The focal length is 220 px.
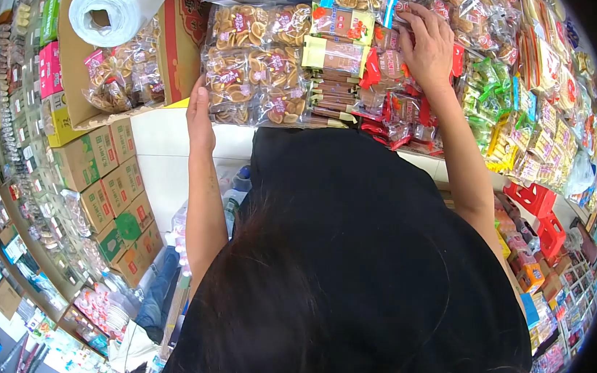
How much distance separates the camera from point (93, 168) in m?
1.024

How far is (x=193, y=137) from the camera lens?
355mm

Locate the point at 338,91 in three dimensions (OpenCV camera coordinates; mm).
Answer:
(78, -180, 392)

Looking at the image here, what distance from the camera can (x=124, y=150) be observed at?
50.37 inches

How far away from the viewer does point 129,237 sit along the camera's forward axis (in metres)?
1.409

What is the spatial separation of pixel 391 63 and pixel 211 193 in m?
0.382

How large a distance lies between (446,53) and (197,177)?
46.4cm

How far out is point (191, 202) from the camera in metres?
0.359

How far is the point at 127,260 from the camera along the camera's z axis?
1.379 m

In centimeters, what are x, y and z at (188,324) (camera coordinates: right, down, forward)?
(-14.8, 19.3, 23.9)

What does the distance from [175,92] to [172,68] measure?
0.144ft

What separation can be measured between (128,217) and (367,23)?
76.82 inches

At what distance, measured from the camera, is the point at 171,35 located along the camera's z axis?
274mm

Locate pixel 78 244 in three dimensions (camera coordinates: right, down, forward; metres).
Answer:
(-1.728, 0.457, 1.071)

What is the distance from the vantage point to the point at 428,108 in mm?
338

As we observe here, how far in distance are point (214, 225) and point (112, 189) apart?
56.32 inches

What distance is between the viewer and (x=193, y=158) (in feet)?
1.175

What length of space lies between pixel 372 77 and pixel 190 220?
397 mm
